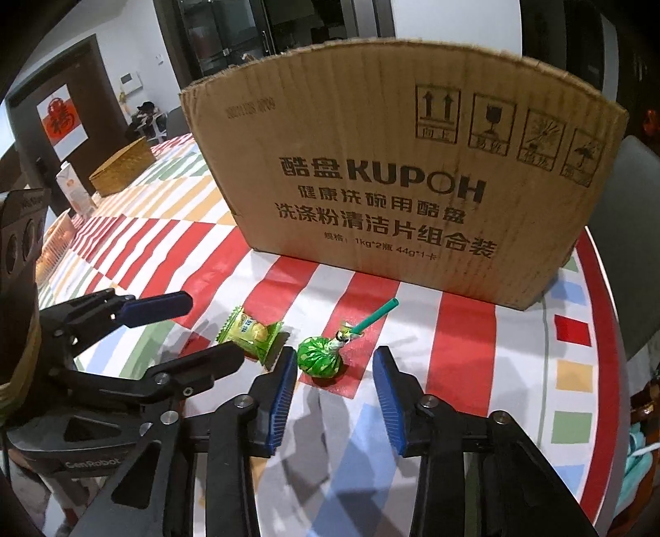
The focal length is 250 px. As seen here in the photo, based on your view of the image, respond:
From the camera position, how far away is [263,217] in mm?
173

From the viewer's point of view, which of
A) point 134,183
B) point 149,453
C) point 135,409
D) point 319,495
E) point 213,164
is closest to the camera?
point 149,453

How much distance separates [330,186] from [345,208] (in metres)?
0.016

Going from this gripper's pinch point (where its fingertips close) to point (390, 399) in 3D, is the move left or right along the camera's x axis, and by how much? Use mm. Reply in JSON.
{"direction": "right", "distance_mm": 20}

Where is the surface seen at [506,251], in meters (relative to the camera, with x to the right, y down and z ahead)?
(0.092, -0.018, 0.113)

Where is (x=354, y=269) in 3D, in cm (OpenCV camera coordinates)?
(1.5, -1.1, 18.8)

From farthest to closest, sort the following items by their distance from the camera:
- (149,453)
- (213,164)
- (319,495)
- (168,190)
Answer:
(168,190) > (213,164) > (319,495) > (149,453)

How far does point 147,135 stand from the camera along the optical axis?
1.444 metres

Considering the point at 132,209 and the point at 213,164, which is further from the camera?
the point at 132,209

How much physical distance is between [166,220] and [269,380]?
324 millimetres

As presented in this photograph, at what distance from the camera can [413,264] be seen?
0.509 ft

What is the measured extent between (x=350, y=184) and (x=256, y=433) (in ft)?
0.382

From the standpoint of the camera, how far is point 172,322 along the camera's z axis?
0.619 feet

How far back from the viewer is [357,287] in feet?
0.598

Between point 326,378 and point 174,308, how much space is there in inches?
4.57

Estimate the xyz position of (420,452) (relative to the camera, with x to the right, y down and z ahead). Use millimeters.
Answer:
(28, 54, 65)

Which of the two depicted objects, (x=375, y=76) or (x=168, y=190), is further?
(x=168, y=190)

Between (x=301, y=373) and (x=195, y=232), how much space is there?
0.703ft

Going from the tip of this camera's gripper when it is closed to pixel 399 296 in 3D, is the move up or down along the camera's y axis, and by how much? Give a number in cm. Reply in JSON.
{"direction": "up", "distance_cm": 2.8}

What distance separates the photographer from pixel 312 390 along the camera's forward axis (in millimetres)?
143

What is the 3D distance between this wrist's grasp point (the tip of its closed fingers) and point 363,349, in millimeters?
30

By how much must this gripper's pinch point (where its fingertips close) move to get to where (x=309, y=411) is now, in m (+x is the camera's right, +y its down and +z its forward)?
(-0.015, 0.038, 0.006)

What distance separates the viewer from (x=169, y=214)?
1.009 ft

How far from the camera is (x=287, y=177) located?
13.3 cm

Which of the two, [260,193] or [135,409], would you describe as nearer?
[135,409]

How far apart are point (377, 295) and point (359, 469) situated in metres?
0.113

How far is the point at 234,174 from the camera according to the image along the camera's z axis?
14.4 cm
